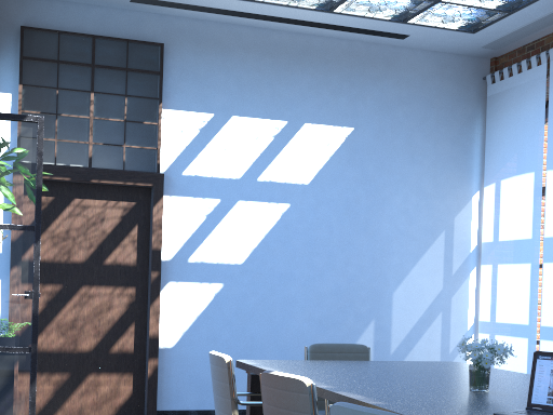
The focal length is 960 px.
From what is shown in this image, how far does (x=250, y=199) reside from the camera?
32.5ft

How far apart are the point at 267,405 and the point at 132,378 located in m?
4.98

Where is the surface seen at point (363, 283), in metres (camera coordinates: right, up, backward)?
(0.93, -0.81, -10.18)

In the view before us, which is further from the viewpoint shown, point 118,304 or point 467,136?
point 467,136

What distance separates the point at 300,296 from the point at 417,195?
1730 mm

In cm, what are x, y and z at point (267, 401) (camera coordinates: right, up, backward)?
(-5, -97, -475)

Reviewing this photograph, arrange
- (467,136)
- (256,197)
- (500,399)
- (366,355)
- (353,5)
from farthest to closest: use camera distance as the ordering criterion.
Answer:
(467,136)
(256,197)
(353,5)
(366,355)
(500,399)

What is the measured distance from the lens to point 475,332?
34.5ft

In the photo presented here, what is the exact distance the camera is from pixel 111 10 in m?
9.67

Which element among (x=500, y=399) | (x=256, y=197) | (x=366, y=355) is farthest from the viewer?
(x=256, y=197)

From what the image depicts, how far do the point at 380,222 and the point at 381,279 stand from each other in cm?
62

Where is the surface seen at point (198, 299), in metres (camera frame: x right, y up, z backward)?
(-0.79, -0.93, -9.68)

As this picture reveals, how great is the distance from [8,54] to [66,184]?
4.24 ft

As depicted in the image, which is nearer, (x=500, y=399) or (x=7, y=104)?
(x=500, y=399)

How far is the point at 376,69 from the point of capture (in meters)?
10.4

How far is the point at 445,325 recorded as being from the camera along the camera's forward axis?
1042 centimetres

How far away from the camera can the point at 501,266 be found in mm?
10028

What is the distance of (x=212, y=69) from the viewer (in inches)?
390

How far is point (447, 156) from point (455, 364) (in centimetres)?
394

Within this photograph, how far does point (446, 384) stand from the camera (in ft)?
17.9

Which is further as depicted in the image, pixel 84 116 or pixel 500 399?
pixel 84 116

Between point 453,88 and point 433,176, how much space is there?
39.8 inches

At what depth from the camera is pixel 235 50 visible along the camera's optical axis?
999 centimetres
